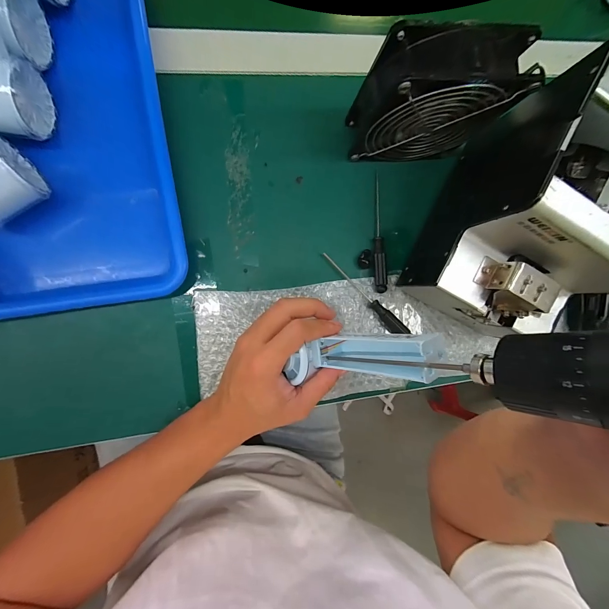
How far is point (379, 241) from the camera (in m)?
0.31
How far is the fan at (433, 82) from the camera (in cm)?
26.0
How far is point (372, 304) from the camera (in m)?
0.30
